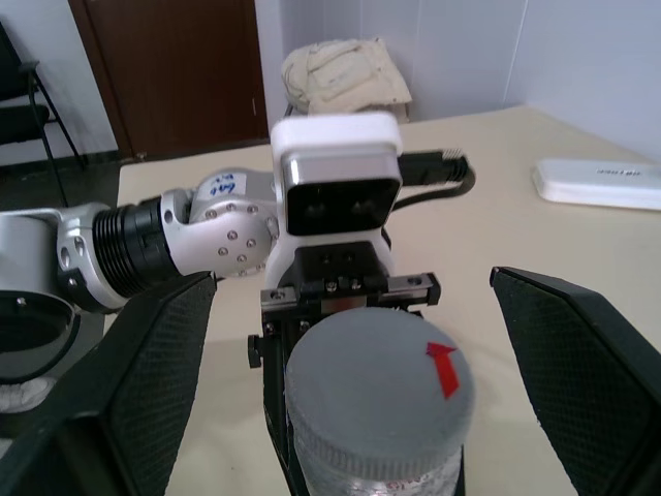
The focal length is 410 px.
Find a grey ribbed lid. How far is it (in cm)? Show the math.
Position in the image: (370, 408)
Opposite edges: (285, 394), (473, 394)
Size in the image = 473 - 285 = 188 px
Real size ≈ 4.1 cm
Depth = focal length · real size / size in the image = 410 · 4.1 / 188 = 8.9 cm
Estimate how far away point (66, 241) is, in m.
0.217
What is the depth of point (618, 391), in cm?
6.1
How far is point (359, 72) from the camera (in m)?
1.141
